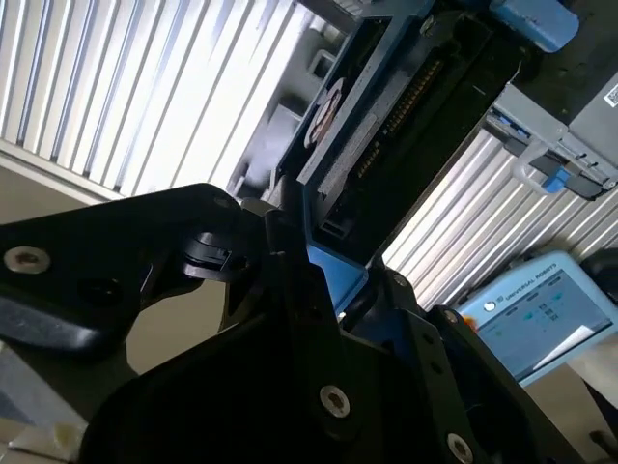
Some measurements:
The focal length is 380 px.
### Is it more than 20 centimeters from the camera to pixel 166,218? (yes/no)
No

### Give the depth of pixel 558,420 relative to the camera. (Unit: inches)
About 81.7 inches

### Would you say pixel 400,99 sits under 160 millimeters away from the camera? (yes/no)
Yes

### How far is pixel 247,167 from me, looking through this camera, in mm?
About 481 millimeters

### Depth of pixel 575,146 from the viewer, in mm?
About 302 millimeters

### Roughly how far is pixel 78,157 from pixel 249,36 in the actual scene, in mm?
About 263 millimeters

